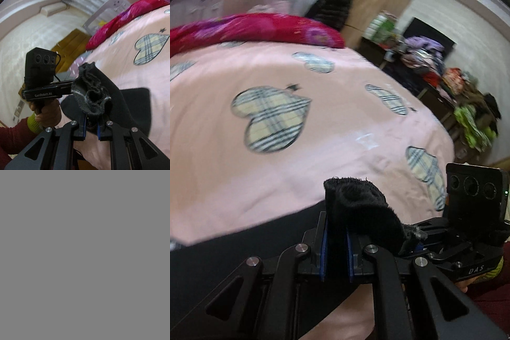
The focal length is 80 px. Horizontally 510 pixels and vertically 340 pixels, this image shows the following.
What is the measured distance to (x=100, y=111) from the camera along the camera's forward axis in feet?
0.279

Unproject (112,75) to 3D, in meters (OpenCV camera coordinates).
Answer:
(0.119, -0.042, 0.340)

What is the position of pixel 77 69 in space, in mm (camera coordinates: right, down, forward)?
(-88, -190, 962)

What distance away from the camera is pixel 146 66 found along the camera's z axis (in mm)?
193

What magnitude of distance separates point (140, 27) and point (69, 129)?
2.022 feet

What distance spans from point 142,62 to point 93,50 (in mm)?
959

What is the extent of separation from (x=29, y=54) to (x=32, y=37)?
5.422ft

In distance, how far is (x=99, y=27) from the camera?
4.861 ft

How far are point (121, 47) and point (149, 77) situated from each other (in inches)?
12.85

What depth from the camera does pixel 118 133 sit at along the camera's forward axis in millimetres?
58

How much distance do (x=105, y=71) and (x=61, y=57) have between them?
1083 mm

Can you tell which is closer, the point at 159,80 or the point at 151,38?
the point at 159,80

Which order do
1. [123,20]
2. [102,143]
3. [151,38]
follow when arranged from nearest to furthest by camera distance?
[102,143], [151,38], [123,20]

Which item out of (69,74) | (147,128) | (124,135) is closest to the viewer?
(124,135)

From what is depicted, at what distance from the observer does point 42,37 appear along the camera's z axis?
1258 millimetres

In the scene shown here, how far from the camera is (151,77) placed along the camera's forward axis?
160mm

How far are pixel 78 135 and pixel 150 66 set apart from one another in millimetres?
252

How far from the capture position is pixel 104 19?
1.280 m

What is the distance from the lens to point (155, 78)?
14.8 centimetres

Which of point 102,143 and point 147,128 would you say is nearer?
point 147,128

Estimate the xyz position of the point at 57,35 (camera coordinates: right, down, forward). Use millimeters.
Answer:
(-598, -1021, 1412)

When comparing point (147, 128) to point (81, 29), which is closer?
point (147, 128)

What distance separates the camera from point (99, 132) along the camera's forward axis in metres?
0.069
